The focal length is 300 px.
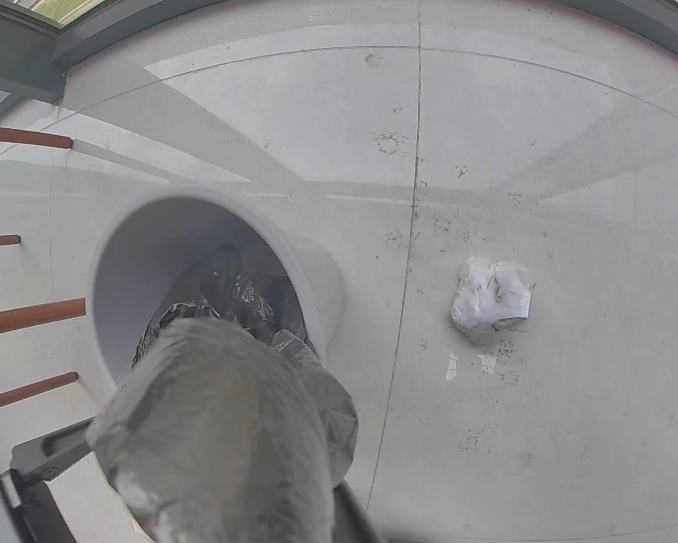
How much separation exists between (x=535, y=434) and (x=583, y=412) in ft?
0.283

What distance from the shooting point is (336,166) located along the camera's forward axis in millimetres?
415

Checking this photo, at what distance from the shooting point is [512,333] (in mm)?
385

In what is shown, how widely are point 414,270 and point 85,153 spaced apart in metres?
0.691

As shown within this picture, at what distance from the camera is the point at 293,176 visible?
427 millimetres

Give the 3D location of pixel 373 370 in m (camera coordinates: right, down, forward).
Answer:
(0.052, 0.143, 0.422)

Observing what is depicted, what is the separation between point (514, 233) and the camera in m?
0.378

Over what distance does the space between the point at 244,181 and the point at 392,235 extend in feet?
0.762

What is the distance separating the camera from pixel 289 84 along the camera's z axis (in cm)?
41.9

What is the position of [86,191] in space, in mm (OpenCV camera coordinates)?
(-522, -189, 506)

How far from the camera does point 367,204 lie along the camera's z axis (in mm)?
411

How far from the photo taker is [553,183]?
364mm

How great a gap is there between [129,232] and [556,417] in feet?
1.949

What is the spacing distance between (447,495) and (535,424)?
0.626ft

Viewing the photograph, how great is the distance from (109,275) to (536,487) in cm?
67.8

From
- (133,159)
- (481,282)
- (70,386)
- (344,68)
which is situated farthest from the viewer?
(70,386)

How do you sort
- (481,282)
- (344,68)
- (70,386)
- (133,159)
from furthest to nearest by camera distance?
(70,386)
(133,159)
(344,68)
(481,282)

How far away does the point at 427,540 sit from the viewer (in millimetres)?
422

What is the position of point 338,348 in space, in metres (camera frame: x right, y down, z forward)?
(0.000, 0.112, 0.430)

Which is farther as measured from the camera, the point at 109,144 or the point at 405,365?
the point at 109,144

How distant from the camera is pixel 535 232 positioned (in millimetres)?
373

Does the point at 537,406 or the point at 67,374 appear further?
the point at 67,374

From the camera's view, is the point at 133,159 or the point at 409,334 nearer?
the point at 409,334
